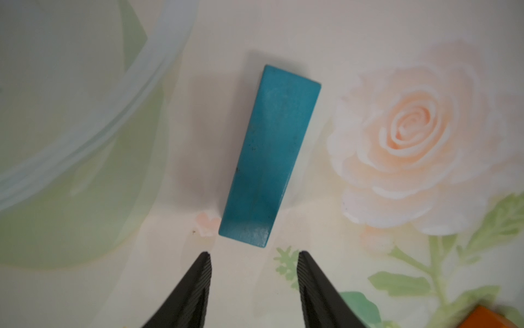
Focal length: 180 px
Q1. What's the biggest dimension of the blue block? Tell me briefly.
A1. Looks like 3.6 in.

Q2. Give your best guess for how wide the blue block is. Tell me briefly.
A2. About 1.2 in across.

